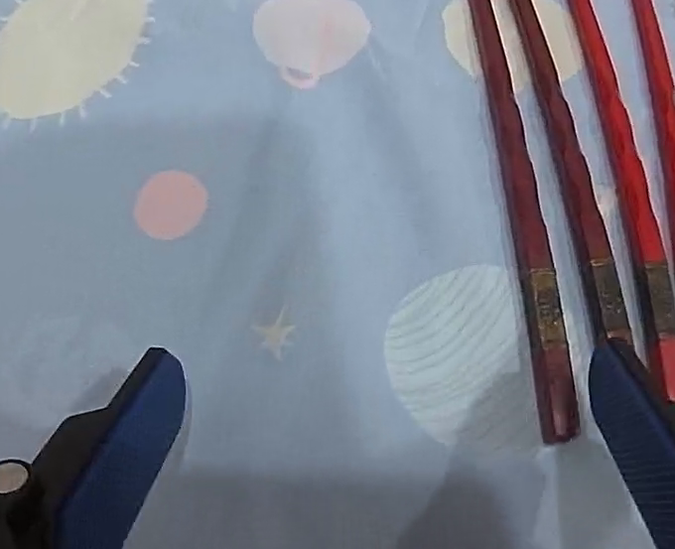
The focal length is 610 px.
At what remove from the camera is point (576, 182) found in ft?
0.486

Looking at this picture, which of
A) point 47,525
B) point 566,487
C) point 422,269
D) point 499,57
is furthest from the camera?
point 499,57

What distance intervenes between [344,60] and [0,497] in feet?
0.469

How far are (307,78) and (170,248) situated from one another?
0.202ft

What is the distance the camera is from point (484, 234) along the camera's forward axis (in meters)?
0.146

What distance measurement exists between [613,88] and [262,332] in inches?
4.70

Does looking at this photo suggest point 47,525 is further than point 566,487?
No

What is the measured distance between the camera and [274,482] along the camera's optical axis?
0.409 ft

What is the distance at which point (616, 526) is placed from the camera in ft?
0.382

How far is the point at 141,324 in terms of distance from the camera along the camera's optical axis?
14.0cm

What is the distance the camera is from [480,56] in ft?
0.551

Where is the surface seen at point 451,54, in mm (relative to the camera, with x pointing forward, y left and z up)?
(168, -33, 64)

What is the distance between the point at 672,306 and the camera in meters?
0.133

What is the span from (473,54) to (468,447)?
0.365 ft

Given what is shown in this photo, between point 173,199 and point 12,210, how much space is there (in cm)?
4.9

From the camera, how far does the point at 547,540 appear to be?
117 mm

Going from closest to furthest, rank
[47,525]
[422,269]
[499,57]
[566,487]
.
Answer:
1. [47,525]
2. [566,487]
3. [422,269]
4. [499,57]

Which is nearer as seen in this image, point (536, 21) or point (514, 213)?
point (514, 213)

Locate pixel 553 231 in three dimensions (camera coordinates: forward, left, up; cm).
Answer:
(14.5, -5.4, 1.0)

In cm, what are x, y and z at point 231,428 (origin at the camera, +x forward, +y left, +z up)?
(13.0, 2.3, -3.4)

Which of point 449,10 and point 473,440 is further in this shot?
point 449,10

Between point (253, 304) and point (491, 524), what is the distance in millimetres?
72

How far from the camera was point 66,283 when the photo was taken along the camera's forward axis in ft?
0.474
